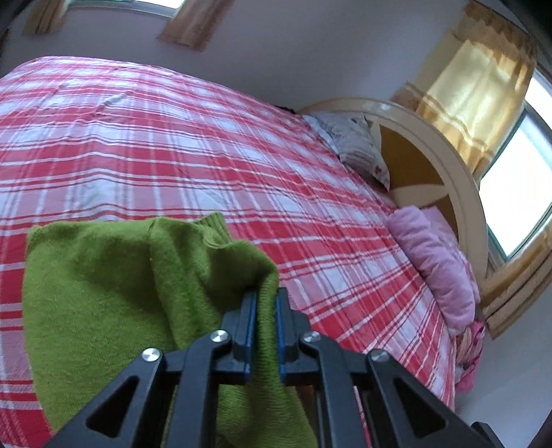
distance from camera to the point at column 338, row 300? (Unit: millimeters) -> 310 millimeters.
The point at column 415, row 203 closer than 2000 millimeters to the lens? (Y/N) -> Y
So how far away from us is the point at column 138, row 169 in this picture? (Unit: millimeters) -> Looks like 261 millimeters.
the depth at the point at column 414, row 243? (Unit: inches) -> Its depth is about 26 inches.
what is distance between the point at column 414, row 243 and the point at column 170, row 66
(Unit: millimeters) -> Around 1927 millimeters.
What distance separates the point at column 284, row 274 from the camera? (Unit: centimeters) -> That's 29 centimeters.
